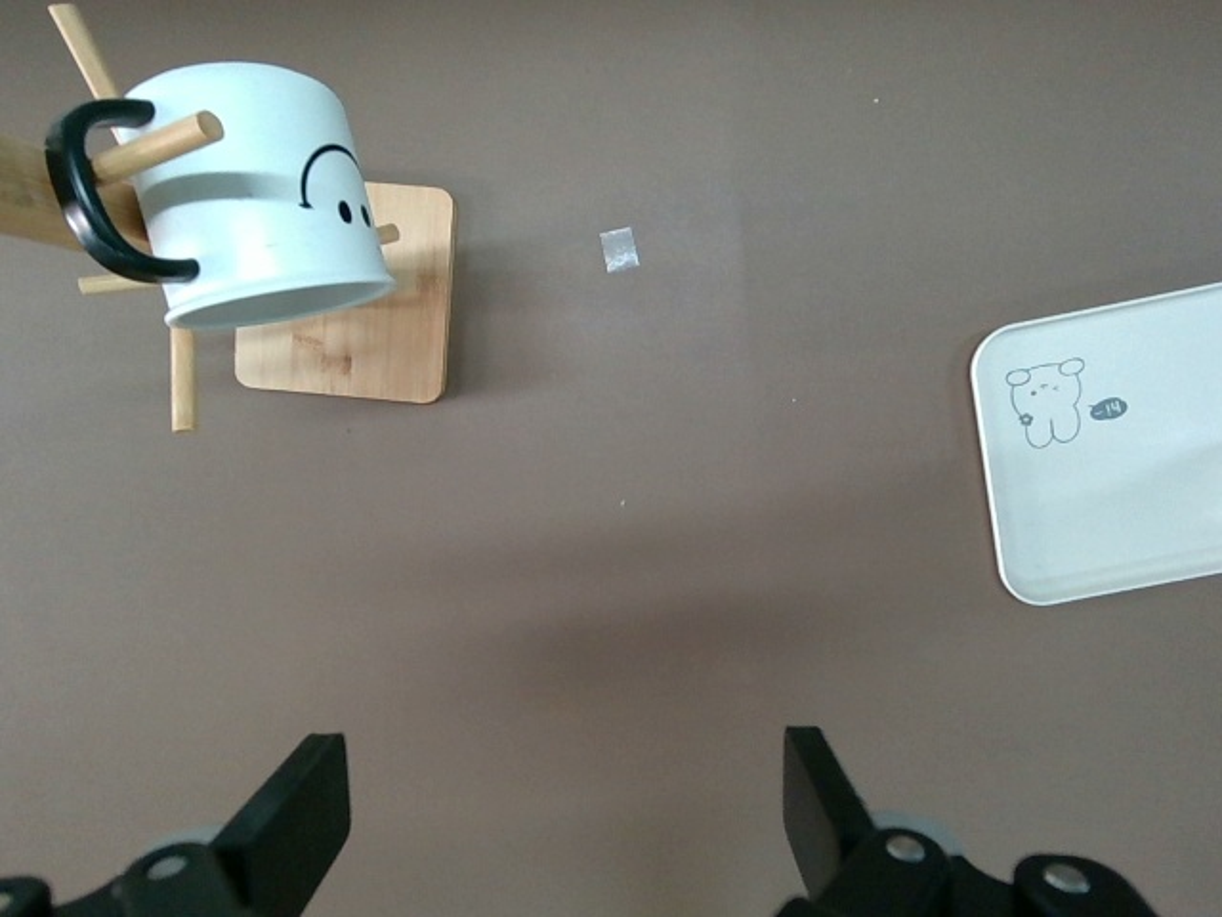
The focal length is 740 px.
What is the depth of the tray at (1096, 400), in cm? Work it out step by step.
Actual span ≈ 21.8 cm
Edges: (1093, 310), (1132, 588)
Apparent span = √((1132 - 1093)² + (588 - 310)²) = 281 px
Distance from the camera = focal length × actual span / apparent span = 740 × 21.8 / 281 = 57.4 cm
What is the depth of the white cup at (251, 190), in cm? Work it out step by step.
Actual span ≈ 10.6 cm
Edges: (80, 240), (356, 161)
Apparent span = √((356 - 80)² + (240 - 161)²) = 287 px
Distance from the camera = focal length × actual span / apparent span = 740 × 10.6 / 287 = 27.3 cm
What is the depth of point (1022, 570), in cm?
57.1
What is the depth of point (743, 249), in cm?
55.2
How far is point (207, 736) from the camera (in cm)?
60.8
